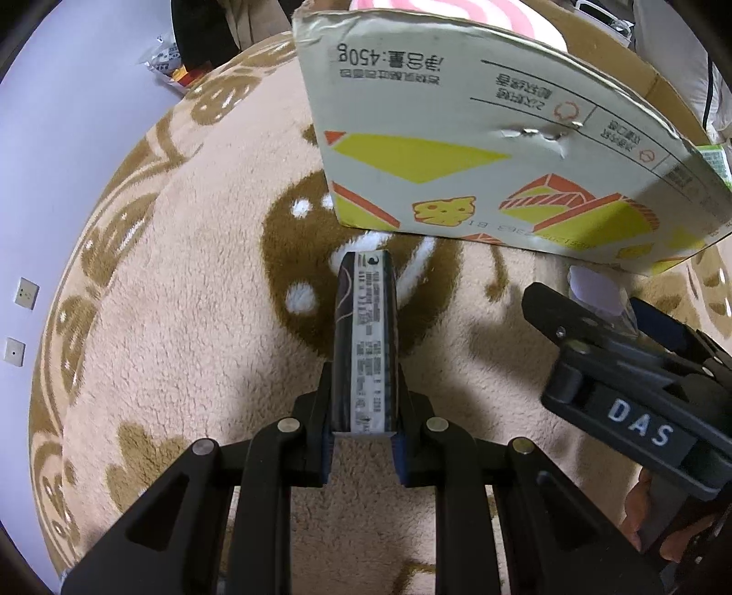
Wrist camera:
Q: Quick one: depth of the spot at pixel (395,100)?
A: Approx. 0.062 m.
Q: What depth would a depth sensor at the camera report for the spot at pixel (180,363)?
A: Approx. 0.129 m.
Q: What's the camera's distance to the spot at pixel (326,172)?
A: Approx. 0.100 m.
Q: Which is further into the scene, the spot at pixel (417,426) or the spot at pixel (366,533)?
A: The spot at pixel (366,533).
Q: Depth of the spot at pixel (328,396) from the viewer?
A: Approx. 0.086 m.
Q: Find the distance between the spot at pixel (328,396) and the spot at pixel (326,172).
A: Approx. 0.081 m.
Q: Please report the distance between the lens and the spot at pixel (547,250).
A: Approx. 0.133 m.
Q: Between the spot at pixel (180,363) and the spot at pixel (547,250), what's the distance?
A: Approx. 0.214 m.
